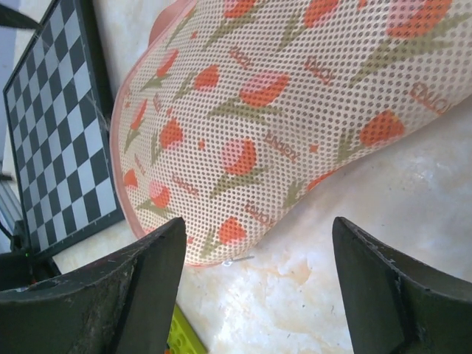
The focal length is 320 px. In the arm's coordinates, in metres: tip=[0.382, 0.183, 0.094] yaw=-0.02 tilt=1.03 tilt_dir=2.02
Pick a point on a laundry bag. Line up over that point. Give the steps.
Laundry bag: pixel (287, 110)
Spot straight below the gripper: (330, 211)
Gap right in the picture ~ -0.001 m
Gap up in the picture ~ 0.057 m
Picture right, in the arm's axes = (cos(yaw), sin(yaw)) = (cos(-0.02), sin(-0.02)) = (1.000, -0.020)
Picture up, in the arm's axes = (-sin(yaw), cos(yaw)) = (0.020, 1.000)
Move = gap right * picture right + gap up * picture up = -0.001 * (1.000, -0.020) + 0.057 * (0.020, 1.000) = (0.000, 0.057) m
Goal = tip + move = (0.382, 0.183) + (0.000, 0.057) = (0.382, 0.240) m
Distance to move = sqrt(0.000**2 + 0.057**2) = 0.057 m
Lined up before moving (within 0.02 m)? 0.057 >= 0.02, so no
